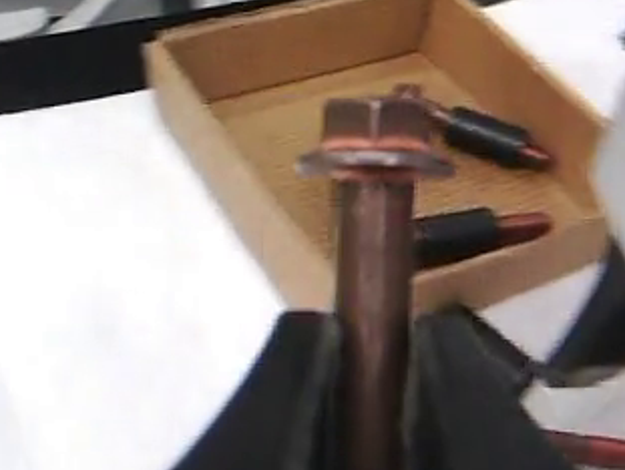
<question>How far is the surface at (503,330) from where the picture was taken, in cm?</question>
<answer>The camera is 37.2 centimeters from the surface at (503,330).</answer>
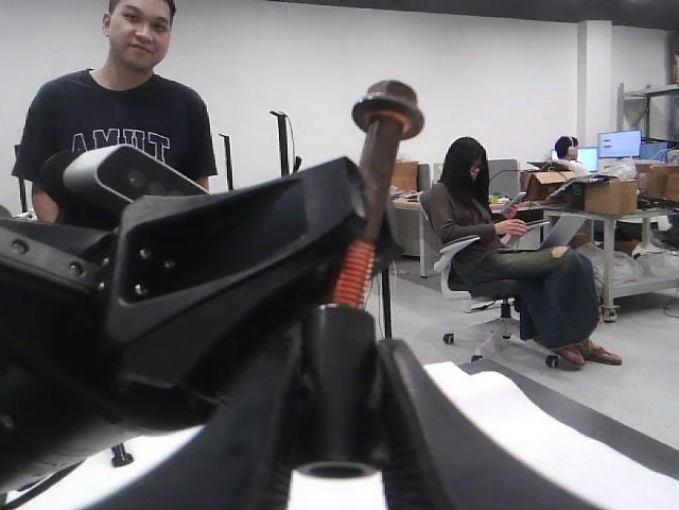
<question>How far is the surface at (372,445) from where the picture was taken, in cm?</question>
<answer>The camera is 9.9 centimeters from the surface at (372,445).</answer>
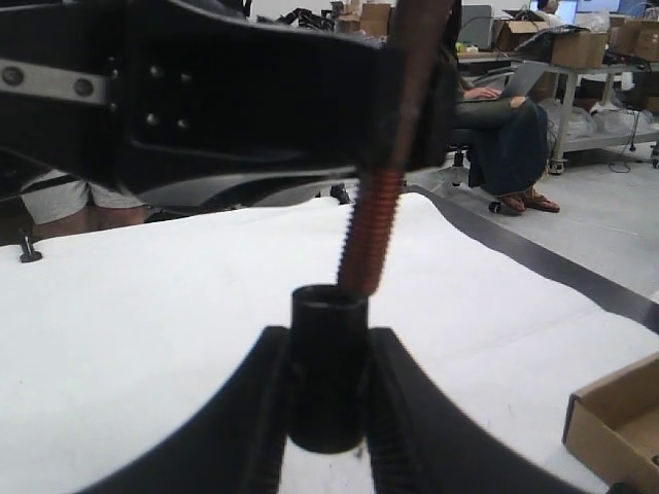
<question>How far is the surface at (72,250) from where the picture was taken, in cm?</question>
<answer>The camera is 60.4 centimeters from the surface at (72,250).</answer>
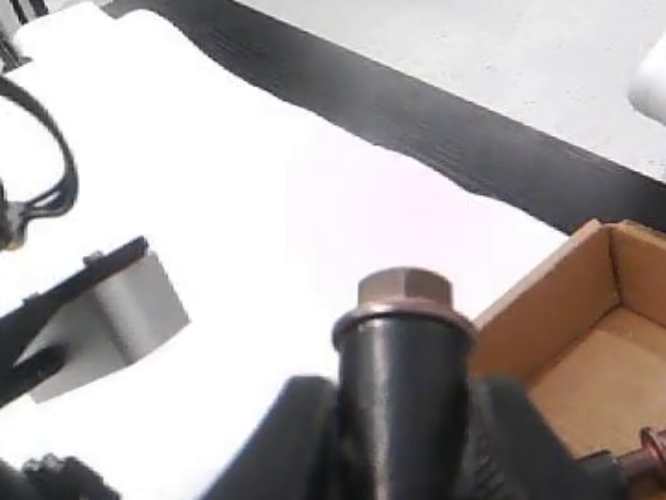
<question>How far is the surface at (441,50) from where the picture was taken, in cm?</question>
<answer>The camera is 203.4 centimeters from the surface at (441,50).</answer>
